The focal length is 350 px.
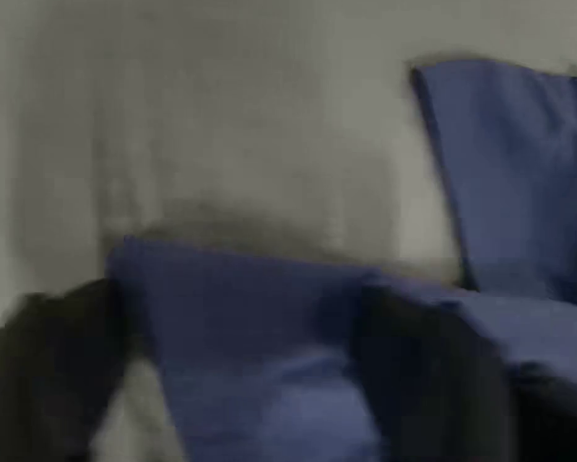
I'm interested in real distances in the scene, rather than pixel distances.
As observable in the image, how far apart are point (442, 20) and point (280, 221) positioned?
0.120 meters

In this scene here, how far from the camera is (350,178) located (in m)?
0.120

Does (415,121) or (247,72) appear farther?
(415,121)

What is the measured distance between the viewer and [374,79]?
12.2 centimetres

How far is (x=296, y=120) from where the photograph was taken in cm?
11.3

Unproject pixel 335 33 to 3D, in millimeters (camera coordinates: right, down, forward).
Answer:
(20, -72, 116)

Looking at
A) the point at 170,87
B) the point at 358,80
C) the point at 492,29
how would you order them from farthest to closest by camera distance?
the point at 492,29 → the point at 358,80 → the point at 170,87

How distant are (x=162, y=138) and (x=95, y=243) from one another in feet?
0.127

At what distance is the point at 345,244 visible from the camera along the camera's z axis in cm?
12.0

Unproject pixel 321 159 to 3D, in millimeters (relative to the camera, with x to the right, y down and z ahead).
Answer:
(11, -23, 116)

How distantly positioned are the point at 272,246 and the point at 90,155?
0.063 meters

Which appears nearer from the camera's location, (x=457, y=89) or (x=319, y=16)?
(x=319, y=16)

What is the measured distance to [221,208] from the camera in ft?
0.348

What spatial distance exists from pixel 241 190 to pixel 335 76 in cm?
5.4

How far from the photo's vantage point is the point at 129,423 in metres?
0.102

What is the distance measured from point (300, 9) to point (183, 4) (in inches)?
1.72

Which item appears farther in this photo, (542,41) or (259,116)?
(542,41)

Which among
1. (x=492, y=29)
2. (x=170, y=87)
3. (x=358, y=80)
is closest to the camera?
(x=170, y=87)

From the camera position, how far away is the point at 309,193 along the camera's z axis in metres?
0.115

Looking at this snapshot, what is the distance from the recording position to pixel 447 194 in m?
0.135

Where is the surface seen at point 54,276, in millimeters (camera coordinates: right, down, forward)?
(-70, 18, 92)

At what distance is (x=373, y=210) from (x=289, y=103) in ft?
0.155

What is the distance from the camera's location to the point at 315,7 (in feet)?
0.372
